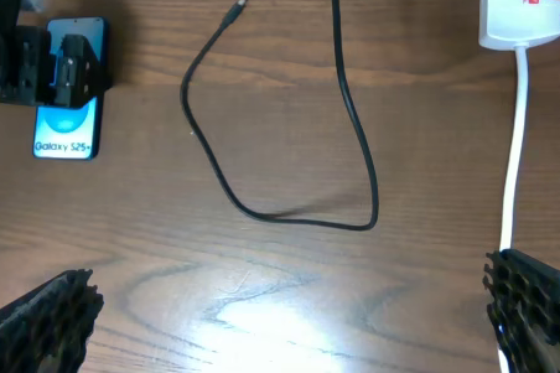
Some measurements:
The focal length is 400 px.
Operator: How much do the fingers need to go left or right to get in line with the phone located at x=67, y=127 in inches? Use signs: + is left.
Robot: 8.8
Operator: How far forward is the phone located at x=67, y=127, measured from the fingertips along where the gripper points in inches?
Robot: 12.6
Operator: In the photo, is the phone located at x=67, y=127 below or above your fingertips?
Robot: above
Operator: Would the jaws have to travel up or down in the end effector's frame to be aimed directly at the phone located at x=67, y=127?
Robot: down
